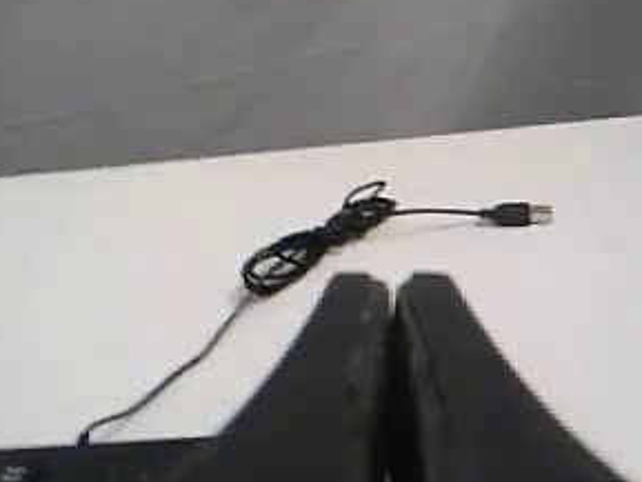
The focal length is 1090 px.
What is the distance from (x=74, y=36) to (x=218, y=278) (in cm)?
53.5

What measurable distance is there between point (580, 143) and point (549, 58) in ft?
1.476

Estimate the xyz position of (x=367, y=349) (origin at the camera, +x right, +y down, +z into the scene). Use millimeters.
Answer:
(4, 9, 98)

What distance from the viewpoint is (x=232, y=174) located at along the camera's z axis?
701 millimetres

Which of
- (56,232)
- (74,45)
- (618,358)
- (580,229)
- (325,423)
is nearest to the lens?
(325,423)

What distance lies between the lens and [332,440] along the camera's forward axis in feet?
0.270

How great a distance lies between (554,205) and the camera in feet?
2.028

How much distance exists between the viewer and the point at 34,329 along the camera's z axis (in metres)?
0.579

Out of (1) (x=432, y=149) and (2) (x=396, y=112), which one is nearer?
(1) (x=432, y=149)

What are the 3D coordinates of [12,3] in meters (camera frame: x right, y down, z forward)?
(-0.291, -0.224, 1.030)

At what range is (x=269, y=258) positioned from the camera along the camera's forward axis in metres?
0.596

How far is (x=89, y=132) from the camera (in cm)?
110.1

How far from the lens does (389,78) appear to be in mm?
1094

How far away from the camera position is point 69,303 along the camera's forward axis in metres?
0.597

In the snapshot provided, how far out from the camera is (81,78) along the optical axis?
107.3cm

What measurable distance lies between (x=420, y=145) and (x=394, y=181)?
0.159ft

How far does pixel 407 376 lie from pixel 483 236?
51.1 centimetres

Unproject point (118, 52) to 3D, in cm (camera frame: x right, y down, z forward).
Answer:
(-19.7, -18.4, 106.4)

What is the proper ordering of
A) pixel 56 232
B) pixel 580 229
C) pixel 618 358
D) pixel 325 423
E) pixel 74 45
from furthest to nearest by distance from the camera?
pixel 74 45 → pixel 56 232 → pixel 580 229 → pixel 618 358 → pixel 325 423

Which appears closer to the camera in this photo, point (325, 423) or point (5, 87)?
point (325, 423)

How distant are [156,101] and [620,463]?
0.743m

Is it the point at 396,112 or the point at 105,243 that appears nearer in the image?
the point at 105,243
